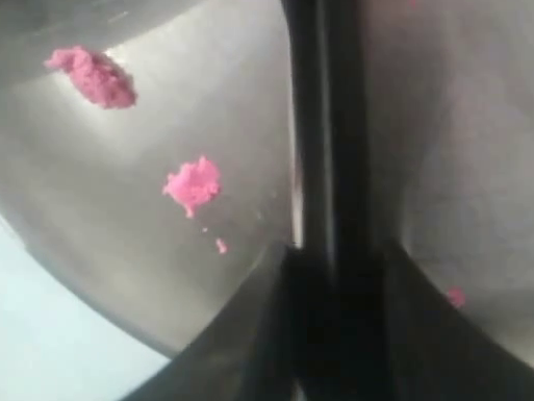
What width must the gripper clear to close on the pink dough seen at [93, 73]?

1.2 cm

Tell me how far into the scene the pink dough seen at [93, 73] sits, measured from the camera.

12.9 cm

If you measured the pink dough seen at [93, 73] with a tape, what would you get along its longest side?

2.2 cm

